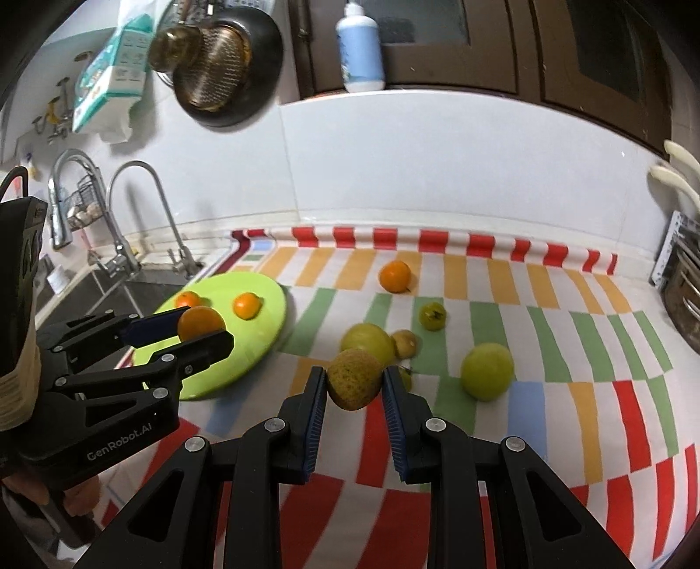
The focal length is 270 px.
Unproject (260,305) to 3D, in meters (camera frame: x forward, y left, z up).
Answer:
(0.316, 0.114, -0.006)

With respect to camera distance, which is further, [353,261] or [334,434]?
[353,261]

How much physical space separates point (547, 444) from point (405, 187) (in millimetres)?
369

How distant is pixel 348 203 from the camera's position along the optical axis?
0.411m

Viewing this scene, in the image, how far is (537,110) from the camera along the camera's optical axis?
234mm

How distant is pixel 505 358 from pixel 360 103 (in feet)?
1.175

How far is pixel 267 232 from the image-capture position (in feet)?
1.469

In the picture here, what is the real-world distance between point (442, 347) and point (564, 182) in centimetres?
32.0

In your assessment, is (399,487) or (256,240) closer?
(399,487)

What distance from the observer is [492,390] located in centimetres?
19.0

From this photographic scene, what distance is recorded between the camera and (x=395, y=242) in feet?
1.340

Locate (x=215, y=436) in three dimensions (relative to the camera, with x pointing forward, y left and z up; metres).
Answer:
(0.200, 0.126, -0.123)

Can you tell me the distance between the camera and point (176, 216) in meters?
0.509

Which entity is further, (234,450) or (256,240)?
(256,240)

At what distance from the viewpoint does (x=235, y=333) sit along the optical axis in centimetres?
29.7

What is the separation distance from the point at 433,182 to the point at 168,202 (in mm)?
562

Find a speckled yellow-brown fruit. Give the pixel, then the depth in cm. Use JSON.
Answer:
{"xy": [355, 384], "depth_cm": 11.0}

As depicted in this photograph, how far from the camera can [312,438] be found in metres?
0.076
